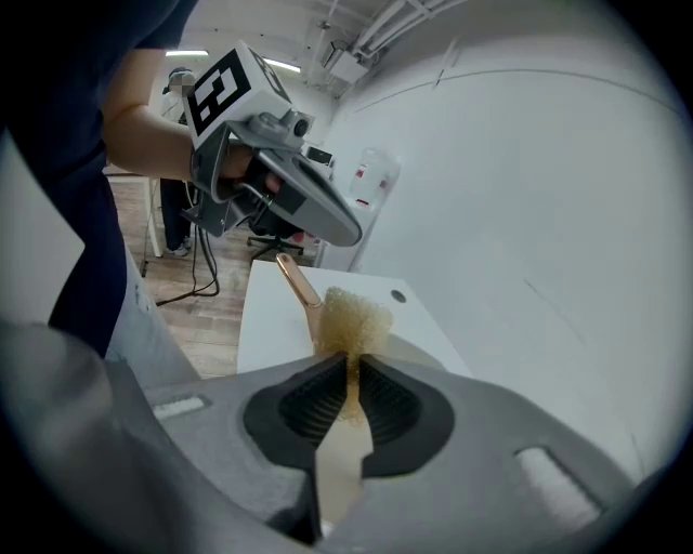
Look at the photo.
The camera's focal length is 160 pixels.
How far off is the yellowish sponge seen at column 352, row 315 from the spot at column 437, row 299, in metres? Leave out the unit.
0.823
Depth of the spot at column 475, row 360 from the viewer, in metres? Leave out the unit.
0.554
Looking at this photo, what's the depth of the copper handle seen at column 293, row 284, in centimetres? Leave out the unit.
28.4
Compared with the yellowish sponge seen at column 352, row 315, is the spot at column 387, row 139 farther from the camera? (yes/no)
Yes.
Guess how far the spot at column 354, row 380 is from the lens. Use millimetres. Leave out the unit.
107
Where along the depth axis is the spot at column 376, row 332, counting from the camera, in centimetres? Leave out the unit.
11.0
